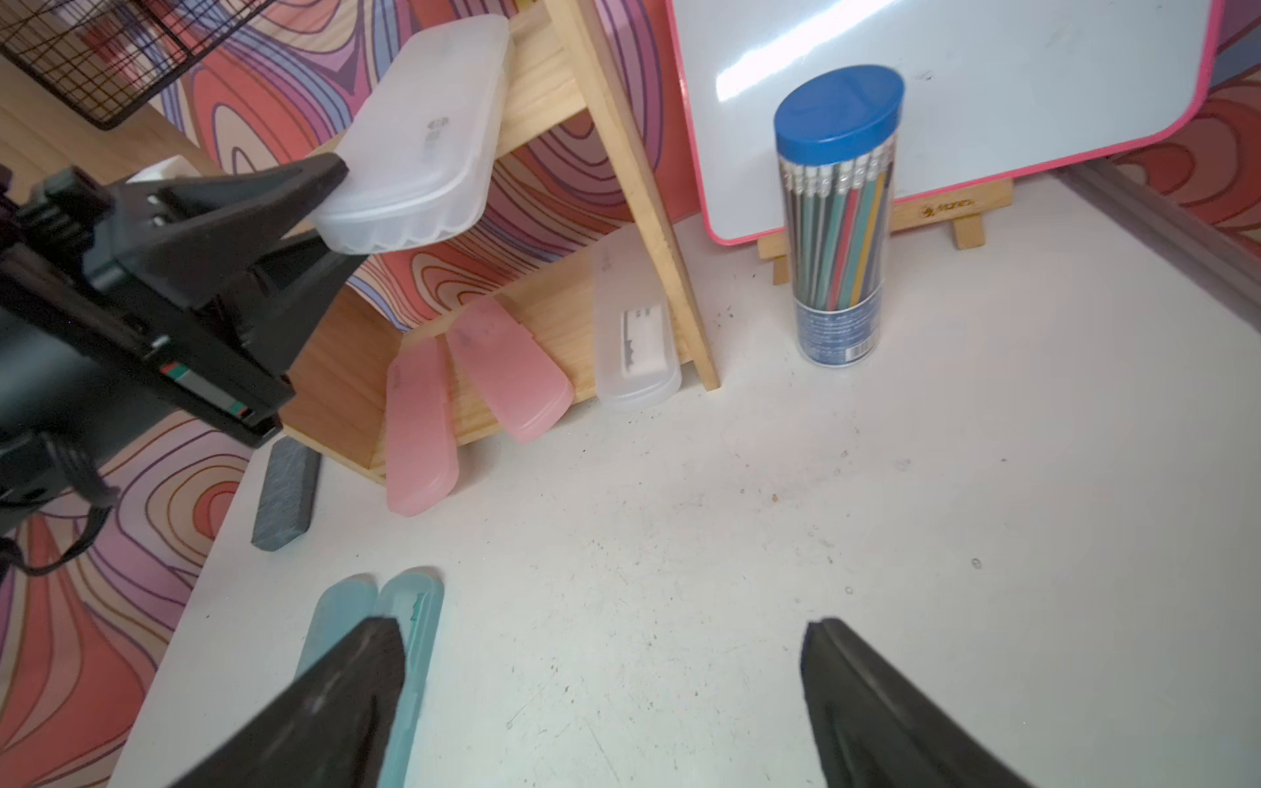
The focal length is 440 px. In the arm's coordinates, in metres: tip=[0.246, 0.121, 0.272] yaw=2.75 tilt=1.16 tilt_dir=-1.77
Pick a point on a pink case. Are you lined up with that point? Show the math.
Pink case: at (523, 384)
Going straight down, the gripper lands at: (774, 722)
Error right in the picture ≈ -0.177 m
Error up in the picture ≈ 0.255 m
Picture right, in the arm's axes = (cos(yaw), sin(yaw)) = (cos(2.75), sin(2.75)) = (-0.924, 0.382)
Picture up, in the arm's axes = (-sin(yaw), cos(yaw)) = (-0.382, -0.924)
Move = error right × picture right + error up × picture up = -0.177 × (-0.924, 0.382) + 0.255 × (-0.382, -0.924) = (0.066, -0.303) m
New position = tip + move = (0.246, 0.121) + (0.066, -0.303) = (0.312, -0.182) m
Distance to move = √(0.066² + (-0.303)²) = 0.310 m
Lined up (within 0.02 m)? 0.310 ≥ 0.02, so no
